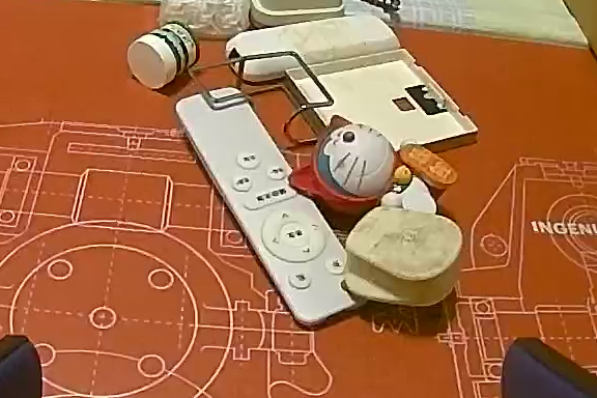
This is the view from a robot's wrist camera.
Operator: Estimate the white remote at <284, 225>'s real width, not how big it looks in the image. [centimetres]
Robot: Approx. 3.3 cm.
